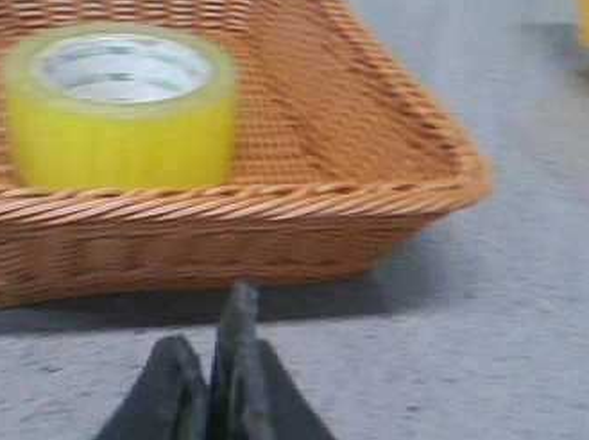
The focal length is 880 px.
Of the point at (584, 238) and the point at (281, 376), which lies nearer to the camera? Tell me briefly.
The point at (281, 376) sits closer.
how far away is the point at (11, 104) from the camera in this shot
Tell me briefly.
Estimated at 38.7 cm.
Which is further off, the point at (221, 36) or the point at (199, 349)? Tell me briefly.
The point at (221, 36) is the farther one.
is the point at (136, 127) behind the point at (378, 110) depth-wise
No.
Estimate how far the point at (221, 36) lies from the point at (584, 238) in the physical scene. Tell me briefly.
About 28.1 cm.
